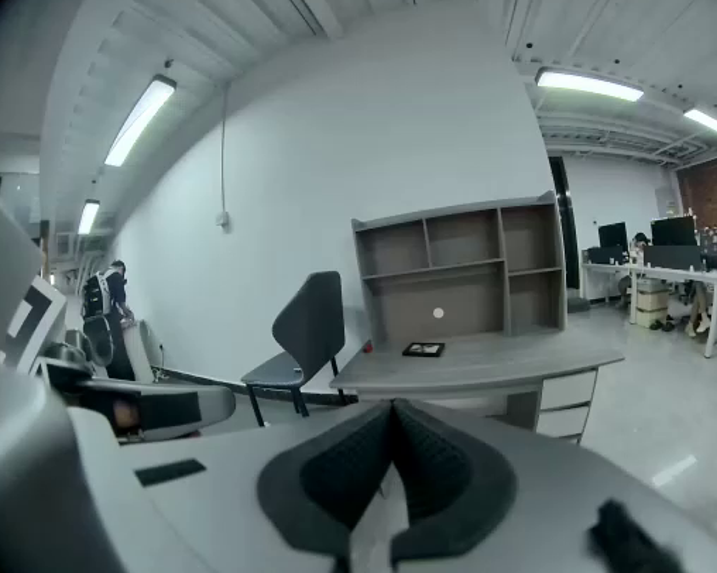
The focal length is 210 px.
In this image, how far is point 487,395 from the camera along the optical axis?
1.708 ft

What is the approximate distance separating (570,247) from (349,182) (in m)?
3.46

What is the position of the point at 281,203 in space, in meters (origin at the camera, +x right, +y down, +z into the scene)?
(-0.462, -0.486, 1.219)

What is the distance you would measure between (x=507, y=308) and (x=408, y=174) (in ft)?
2.52

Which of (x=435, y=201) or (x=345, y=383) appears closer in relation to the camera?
(x=345, y=383)

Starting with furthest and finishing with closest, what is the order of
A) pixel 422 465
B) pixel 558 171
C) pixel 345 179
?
pixel 558 171, pixel 345 179, pixel 422 465

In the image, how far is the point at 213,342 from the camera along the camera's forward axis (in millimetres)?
1640

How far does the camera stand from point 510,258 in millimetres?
812

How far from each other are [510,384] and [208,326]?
6.767ft

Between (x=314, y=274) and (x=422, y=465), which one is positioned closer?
(x=422, y=465)

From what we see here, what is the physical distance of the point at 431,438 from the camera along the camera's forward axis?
6.9 cm

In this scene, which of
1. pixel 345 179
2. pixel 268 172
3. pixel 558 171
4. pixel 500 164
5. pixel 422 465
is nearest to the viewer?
pixel 422 465

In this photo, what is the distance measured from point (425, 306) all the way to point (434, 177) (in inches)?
24.67

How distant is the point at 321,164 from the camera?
43.35 inches

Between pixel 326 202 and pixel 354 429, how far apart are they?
116.5 cm

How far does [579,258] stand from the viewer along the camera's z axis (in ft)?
7.76

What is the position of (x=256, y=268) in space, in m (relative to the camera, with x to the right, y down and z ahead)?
(-0.661, -0.115, 1.342)

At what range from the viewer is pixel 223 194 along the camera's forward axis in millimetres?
1403

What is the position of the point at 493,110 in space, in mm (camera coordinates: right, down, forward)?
(619, -883, 746)

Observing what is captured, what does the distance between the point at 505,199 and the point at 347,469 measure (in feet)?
3.57

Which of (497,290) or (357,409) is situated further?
(497,290)

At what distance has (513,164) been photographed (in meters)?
0.76

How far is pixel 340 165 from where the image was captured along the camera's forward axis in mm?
1061
